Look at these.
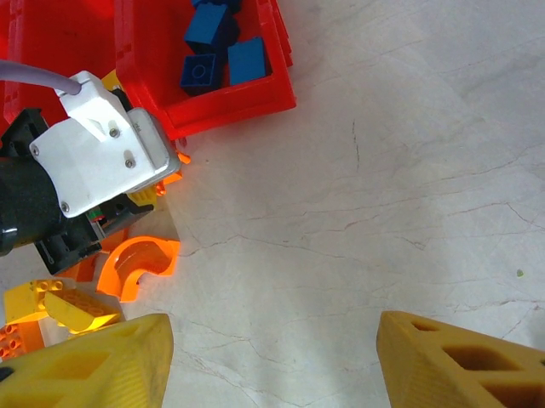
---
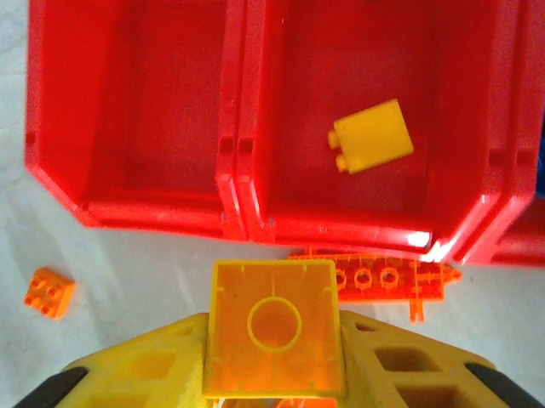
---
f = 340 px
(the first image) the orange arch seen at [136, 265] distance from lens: 30.2 cm
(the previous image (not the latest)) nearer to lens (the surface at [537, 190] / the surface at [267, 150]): the surface at [537, 190]
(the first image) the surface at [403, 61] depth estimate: 27.3 cm
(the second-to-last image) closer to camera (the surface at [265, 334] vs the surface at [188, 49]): the surface at [265, 334]
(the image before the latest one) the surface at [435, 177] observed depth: 24.9 cm
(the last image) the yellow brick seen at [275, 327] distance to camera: 8.2 cm
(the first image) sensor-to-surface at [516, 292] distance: 22.0 cm
